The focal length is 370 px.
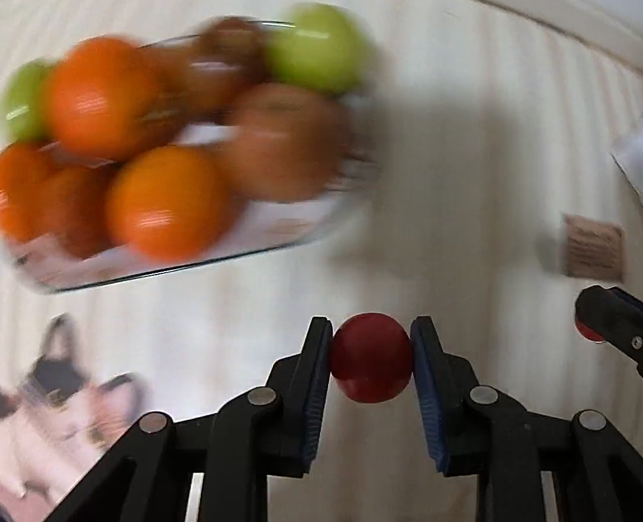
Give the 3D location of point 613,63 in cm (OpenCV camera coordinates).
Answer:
(32.2, -21.9, 26.2)

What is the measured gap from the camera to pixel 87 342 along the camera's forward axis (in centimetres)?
20.7

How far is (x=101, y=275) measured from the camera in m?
0.213

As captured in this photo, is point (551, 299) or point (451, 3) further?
point (451, 3)

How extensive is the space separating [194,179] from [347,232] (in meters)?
0.100

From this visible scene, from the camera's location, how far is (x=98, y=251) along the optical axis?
7.25 inches

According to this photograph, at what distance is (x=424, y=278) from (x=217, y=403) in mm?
153

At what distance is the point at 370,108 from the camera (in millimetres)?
235

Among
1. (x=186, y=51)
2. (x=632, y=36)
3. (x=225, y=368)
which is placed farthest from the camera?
(x=632, y=36)

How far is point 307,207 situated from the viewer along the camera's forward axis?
225mm

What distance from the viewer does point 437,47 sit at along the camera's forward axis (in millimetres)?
245

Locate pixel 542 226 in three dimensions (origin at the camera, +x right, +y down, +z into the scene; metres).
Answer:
(0.163, -0.024, 0.232)

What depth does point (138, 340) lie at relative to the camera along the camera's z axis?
210 mm

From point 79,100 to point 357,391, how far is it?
197 millimetres

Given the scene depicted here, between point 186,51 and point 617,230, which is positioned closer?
point 186,51

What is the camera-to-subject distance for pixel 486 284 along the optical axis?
0.225 meters

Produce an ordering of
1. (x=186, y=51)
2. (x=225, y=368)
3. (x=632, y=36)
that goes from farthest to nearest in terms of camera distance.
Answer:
(x=632, y=36) → (x=225, y=368) → (x=186, y=51)

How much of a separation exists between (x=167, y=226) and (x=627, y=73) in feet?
1.565

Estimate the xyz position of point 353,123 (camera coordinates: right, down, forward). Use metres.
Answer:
(0.021, -0.093, 0.233)

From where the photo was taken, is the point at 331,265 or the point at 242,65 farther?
the point at 331,265

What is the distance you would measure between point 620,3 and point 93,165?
1.599ft

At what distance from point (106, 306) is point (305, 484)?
172 mm

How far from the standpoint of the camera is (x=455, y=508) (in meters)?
0.205
